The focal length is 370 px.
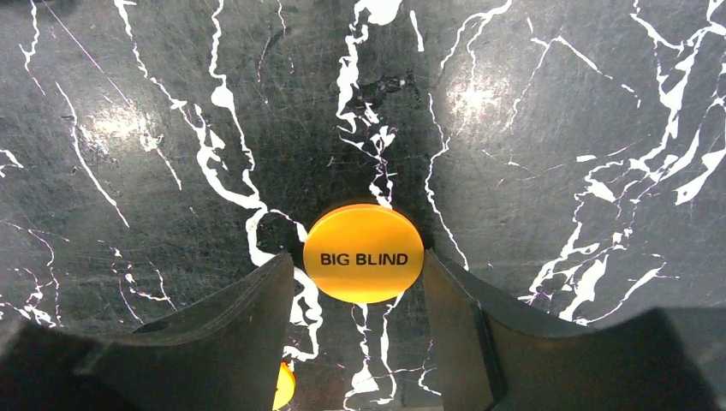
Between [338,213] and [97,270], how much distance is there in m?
0.108

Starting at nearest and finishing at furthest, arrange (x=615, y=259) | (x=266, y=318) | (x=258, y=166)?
1. (x=266, y=318)
2. (x=258, y=166)
3. (x=615, y=259)

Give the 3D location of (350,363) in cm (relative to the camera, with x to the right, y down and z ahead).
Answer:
(-0.7, 7.8, 18.7)

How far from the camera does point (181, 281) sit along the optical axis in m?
0.158

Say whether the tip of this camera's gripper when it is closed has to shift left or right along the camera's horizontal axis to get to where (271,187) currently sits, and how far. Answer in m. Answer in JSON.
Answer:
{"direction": "left", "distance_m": 0.032}

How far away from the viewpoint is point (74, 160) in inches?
5.09

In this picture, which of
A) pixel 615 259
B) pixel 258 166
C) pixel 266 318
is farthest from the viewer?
pixel 615 259

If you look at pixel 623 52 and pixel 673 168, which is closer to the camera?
pixel 623 52

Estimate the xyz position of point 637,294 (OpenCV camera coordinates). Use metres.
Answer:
(0.123, 0.038, 0.164)

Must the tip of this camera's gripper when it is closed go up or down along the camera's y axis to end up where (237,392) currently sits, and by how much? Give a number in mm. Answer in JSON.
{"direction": "down", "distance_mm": 20}

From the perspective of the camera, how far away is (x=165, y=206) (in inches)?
5.48

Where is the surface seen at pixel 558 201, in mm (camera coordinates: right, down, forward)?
(73, -3, 139)

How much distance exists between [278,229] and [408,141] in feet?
0.198

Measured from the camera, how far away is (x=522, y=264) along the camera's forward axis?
154 mm

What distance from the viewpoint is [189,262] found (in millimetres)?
153

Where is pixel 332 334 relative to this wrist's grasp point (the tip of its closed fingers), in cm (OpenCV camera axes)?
(-1.3, 4.0, 2.7)

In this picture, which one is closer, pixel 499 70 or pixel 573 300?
pixel 499 70

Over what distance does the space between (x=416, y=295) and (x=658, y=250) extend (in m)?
0.101

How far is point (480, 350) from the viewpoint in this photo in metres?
0.075

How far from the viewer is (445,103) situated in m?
0.120

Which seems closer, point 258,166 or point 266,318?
point 266,318

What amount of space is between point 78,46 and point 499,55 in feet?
0.417

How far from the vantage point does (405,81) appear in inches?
4.58

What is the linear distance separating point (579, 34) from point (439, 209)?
70mm

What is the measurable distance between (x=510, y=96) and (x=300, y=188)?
0.078 metres

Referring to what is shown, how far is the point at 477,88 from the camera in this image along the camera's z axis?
0.385ft

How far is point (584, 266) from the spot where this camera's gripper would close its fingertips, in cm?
9.5
